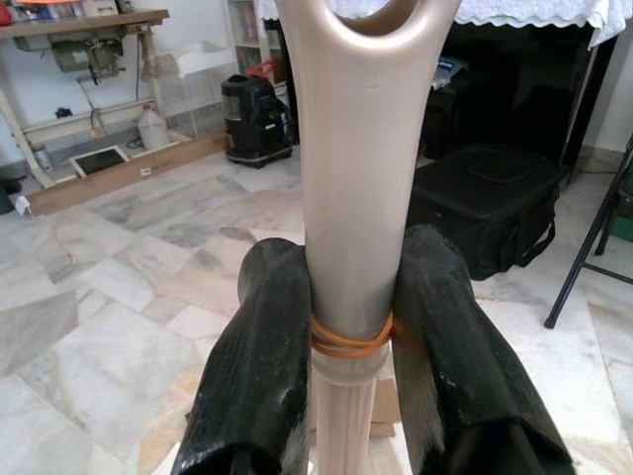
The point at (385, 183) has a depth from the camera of 2.9in.
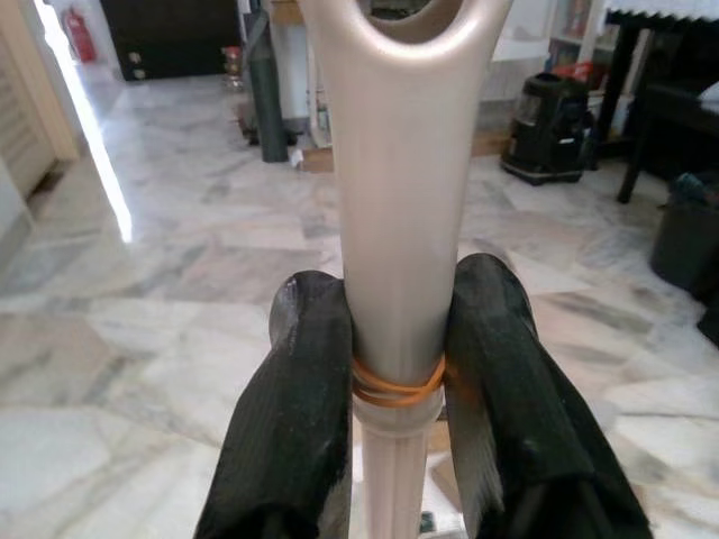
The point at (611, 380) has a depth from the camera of 40.5in.
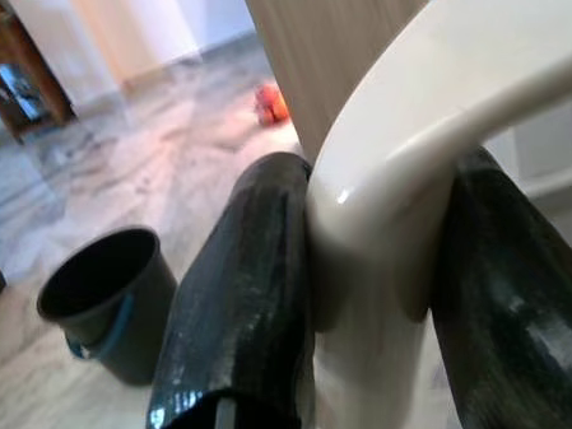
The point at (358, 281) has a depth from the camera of 2.8in.
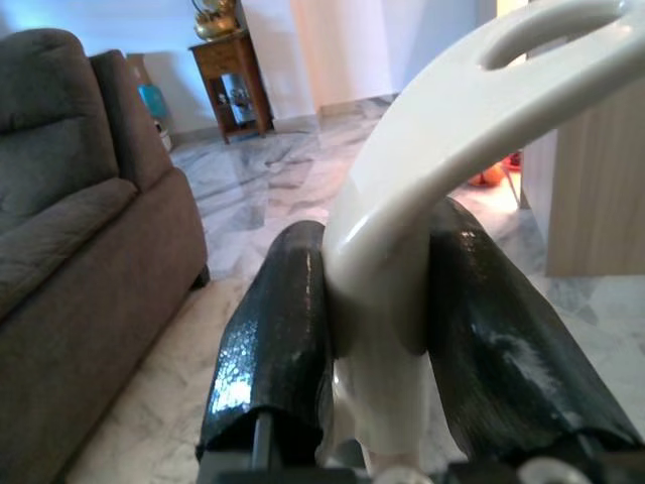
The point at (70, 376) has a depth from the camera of 34.9in.
